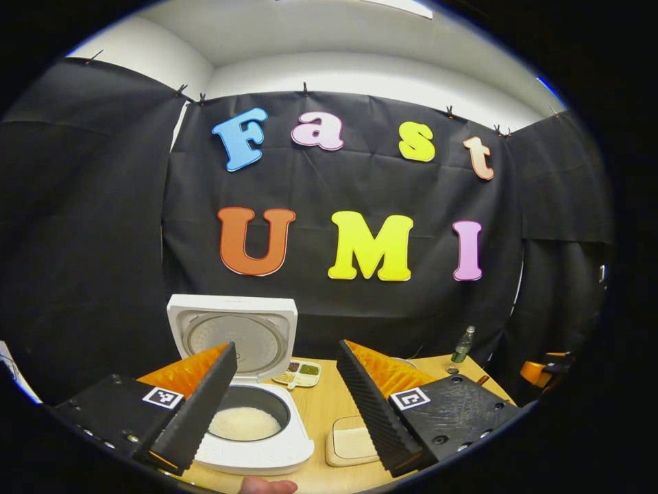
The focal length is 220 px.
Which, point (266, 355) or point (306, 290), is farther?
point (306, 290)

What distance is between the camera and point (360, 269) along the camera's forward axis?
2.827 ft

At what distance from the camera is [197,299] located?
311mm

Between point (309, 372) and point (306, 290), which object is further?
point (306, 290)

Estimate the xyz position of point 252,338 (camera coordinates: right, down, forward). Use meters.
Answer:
(-0.136, 0.193, 0.352)

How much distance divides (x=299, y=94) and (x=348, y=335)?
4.219 feet

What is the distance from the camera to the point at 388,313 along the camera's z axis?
0.845m

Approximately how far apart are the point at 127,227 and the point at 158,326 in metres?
0.500

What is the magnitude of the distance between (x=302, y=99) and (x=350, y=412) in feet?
4.551

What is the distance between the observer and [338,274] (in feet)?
2.805

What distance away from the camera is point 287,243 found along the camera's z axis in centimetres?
84.3

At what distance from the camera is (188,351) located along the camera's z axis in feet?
1.018

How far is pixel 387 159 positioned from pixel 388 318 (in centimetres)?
75.2

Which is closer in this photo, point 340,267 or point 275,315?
point 275,315

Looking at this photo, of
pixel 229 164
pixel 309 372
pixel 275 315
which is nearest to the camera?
pixel 275 315

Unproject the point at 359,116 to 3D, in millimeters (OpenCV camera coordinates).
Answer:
(168, -683, 848)

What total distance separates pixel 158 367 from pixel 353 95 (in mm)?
1746

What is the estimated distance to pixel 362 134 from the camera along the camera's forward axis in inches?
33.53

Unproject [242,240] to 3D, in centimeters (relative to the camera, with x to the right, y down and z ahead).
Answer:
(-34.2, -3.0, 82.5)

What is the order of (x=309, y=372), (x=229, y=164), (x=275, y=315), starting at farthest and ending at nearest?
(x=229, y=164), (x=309, y=372), (x=275, y=315)

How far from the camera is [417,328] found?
847 mm

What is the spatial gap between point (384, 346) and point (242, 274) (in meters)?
0.697

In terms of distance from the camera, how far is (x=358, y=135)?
33.52 inches
